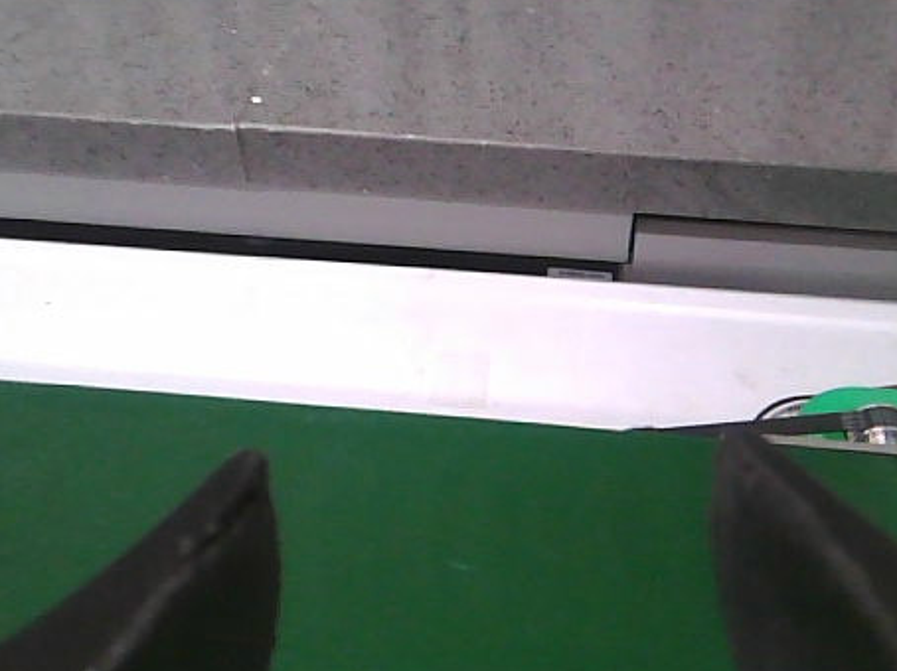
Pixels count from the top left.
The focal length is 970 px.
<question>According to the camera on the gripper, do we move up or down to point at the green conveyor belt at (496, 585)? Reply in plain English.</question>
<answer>Camera frame says down.</answer>
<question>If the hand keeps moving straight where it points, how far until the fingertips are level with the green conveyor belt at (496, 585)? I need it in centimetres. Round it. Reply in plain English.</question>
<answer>18 centimetres forward.</answer>
